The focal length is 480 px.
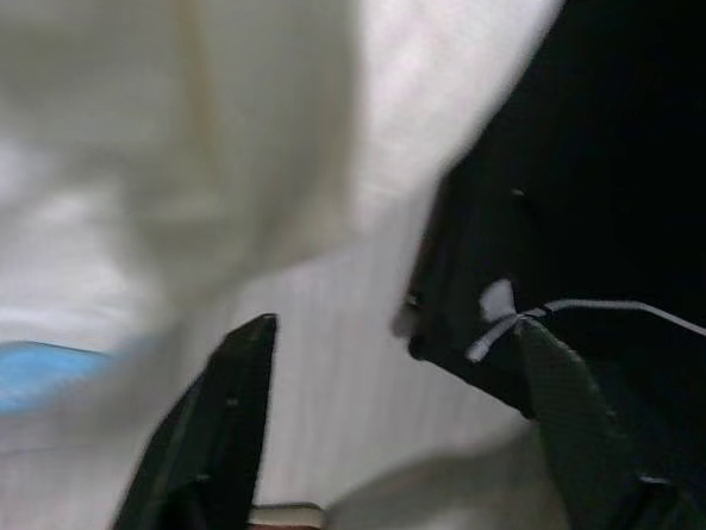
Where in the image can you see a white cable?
(595,304)

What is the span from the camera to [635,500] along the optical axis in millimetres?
68

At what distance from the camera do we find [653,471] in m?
0.08

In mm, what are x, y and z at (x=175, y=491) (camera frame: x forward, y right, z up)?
(66, -24, -31)

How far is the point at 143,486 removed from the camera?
6.9 centimetres

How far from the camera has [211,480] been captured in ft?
0.23

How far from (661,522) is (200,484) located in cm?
6.6

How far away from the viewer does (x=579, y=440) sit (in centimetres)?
8.1

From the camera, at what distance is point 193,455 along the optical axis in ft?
0.23

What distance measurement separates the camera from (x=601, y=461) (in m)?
0.07

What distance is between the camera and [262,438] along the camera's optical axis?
3.83 inches

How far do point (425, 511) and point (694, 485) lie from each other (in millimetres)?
928

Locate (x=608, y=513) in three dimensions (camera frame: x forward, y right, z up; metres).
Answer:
(0.071, 0.038, -0.037)

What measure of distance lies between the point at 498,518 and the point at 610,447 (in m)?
0.98

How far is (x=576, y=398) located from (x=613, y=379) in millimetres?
21
